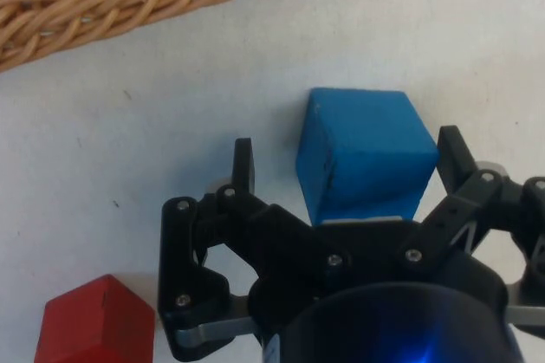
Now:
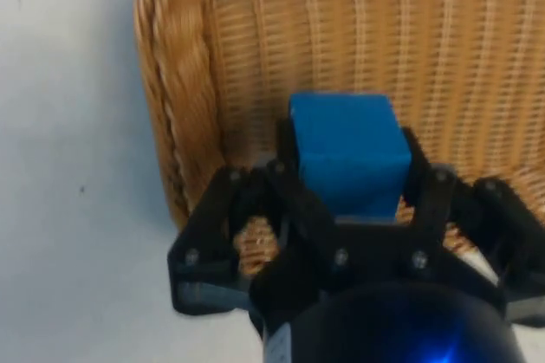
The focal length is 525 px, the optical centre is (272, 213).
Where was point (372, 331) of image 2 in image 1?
on the gripper
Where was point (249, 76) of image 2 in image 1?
out of view
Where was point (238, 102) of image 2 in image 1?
out of view
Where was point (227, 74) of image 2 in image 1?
out of view
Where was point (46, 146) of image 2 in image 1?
out of view
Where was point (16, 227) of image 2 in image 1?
out of view
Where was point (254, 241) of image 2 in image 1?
out of view
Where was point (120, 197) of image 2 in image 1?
out of view
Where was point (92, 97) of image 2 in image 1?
out of view
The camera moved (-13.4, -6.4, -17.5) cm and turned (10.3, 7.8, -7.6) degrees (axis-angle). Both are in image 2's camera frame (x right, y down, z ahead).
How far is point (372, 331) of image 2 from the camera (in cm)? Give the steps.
Same point in image 1: it moves with the camera, so can't triangulate
Depth by eye ≈ 11.2 cm
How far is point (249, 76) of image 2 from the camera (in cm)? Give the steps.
Same point in image 1: out of view, so can't triangulate
Depth by eye ≈ 30.0 cm
